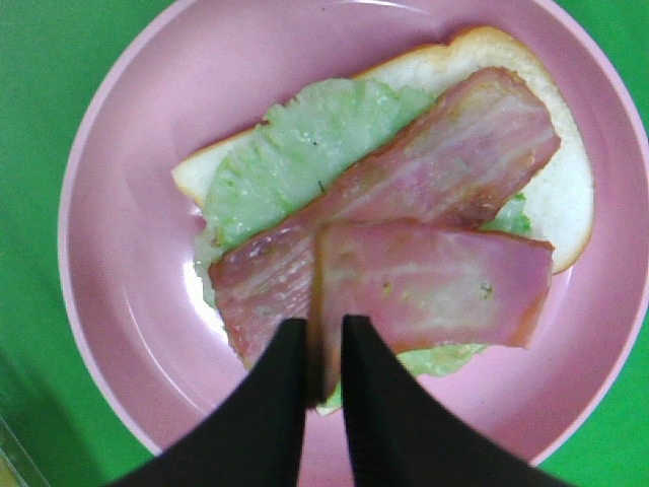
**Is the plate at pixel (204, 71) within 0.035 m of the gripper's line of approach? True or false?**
False

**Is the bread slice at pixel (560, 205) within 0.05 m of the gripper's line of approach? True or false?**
False

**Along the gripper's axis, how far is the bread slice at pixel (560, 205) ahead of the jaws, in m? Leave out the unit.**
0.069

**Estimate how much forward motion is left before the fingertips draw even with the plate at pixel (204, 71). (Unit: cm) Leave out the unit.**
8.5

